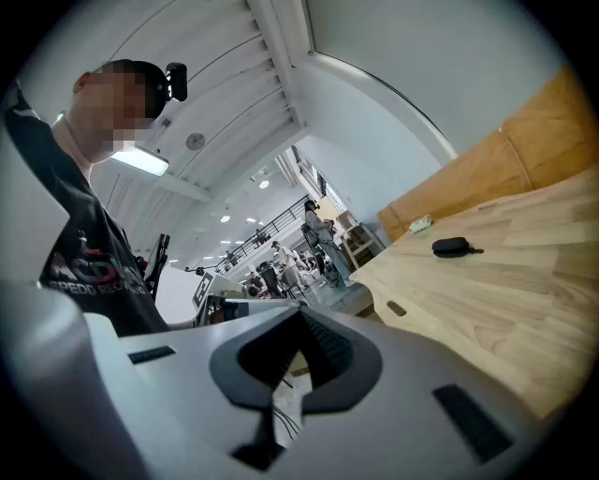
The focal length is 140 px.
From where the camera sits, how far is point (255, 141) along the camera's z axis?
1.829 m

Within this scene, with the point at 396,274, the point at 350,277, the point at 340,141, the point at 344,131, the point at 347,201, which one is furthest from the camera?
the point at 347,201

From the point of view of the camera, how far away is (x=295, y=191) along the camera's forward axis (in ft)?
15.720

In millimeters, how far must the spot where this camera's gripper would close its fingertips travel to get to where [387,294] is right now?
549

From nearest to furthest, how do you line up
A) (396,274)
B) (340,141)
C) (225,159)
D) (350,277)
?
(396,274) → (350,277) → (340,141) → (225,159)

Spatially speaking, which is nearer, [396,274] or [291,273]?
[396,274]

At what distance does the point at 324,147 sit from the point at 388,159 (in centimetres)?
123.0

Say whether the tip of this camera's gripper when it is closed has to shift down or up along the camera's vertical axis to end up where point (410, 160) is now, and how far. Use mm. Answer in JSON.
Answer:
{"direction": "up", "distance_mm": 570}

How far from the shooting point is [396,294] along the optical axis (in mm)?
440

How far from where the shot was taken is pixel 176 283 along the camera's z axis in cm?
337.2

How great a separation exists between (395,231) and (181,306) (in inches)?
203.63

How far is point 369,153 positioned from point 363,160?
164mm

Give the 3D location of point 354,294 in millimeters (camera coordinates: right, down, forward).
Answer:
(723, 776, 1705)

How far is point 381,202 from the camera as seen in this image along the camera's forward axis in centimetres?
150.1

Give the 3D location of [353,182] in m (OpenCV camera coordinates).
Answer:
(0.772, -0.760, 1.869)

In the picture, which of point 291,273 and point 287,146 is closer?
point 287,146

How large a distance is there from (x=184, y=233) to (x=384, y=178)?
9.956 ft

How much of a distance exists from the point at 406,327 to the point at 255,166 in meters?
2.327

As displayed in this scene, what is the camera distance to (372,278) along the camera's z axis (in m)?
0.711

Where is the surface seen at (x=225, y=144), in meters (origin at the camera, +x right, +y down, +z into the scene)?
(-0.990, -1.216, 1.575)

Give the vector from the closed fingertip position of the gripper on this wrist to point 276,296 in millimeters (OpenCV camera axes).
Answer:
(-383, 1003, 2210)

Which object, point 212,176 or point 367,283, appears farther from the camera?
point 212,176

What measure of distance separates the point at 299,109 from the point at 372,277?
2.102 metres

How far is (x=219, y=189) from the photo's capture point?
2.020m

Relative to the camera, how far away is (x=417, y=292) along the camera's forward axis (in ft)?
1.194

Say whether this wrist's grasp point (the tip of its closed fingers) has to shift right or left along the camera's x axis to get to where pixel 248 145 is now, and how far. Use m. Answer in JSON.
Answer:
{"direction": "left", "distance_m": 0.743}

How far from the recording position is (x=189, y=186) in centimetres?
165.9
